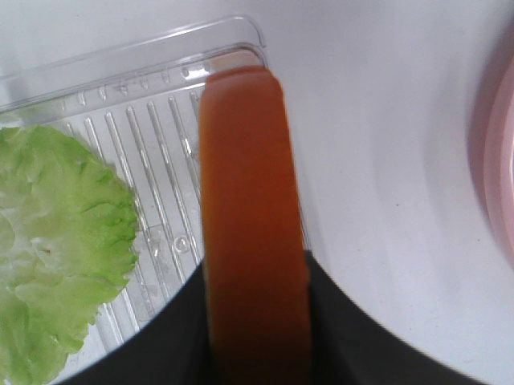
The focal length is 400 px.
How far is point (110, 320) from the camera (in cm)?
22.7
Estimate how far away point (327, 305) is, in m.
0.084
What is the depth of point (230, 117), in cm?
7.4
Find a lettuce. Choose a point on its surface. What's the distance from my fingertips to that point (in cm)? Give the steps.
Where the fingertips would meet: pixel (255, 278), depth ≈ 12.1 cm
Lettuce: pixel (68, 216), depth ≈ 19.7 cm
Forward = object depth - fingertip depth = 19.7 - 12.1 = 7.6 cm
Right of the fingertips ≈ -9.2 cm
Down from the fingertips ≈ -1.1 cm
Distance = √(forward² + right² + down²) = √(7.6² + (-9.2)² + (-1.1)²) = 12.0 cm
